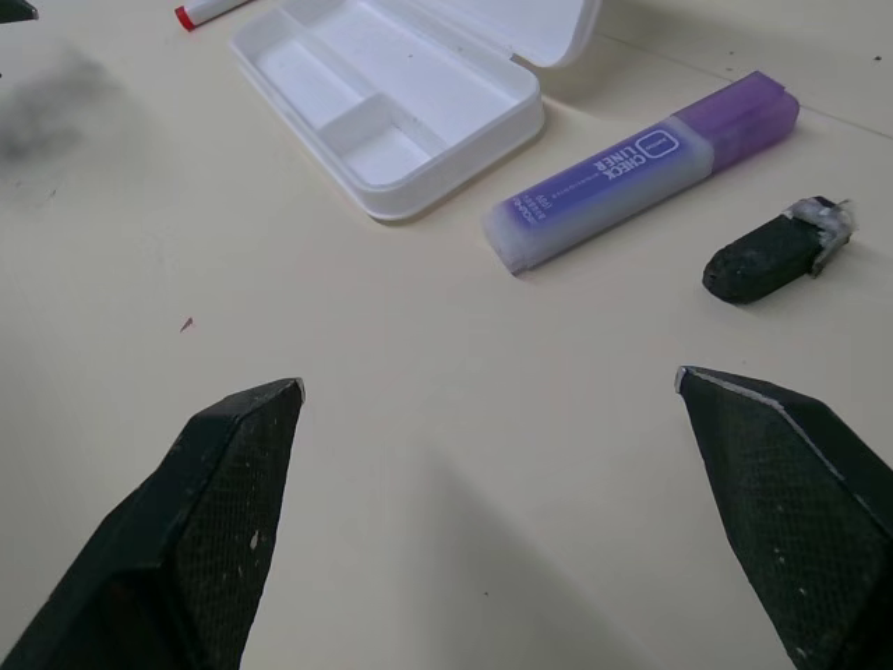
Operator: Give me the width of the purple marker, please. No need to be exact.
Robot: 24 mm
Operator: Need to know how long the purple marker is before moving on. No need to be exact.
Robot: 117 mm
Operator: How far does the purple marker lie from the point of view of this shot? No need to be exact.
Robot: 188 mm
